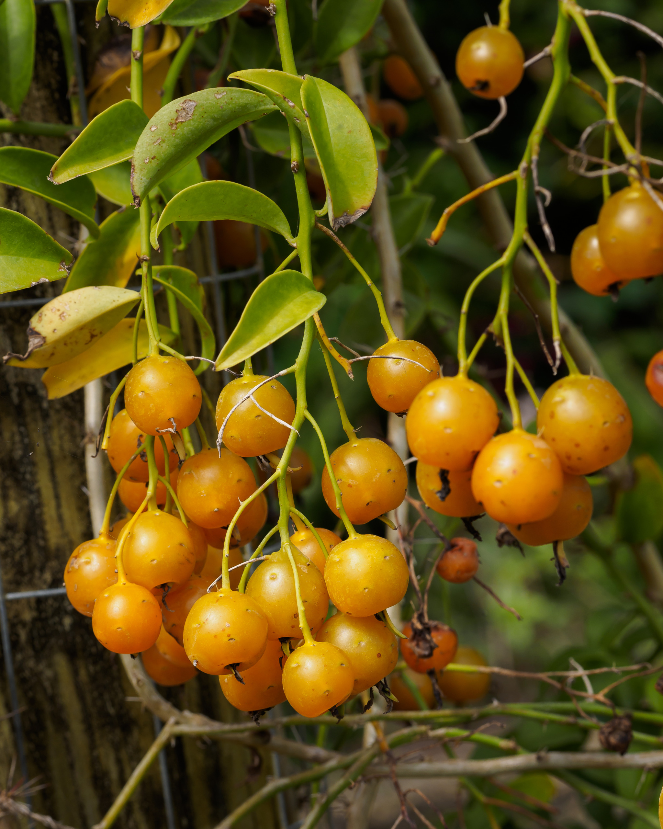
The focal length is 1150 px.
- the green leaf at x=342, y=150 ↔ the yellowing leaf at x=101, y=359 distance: 8.1 centimeters
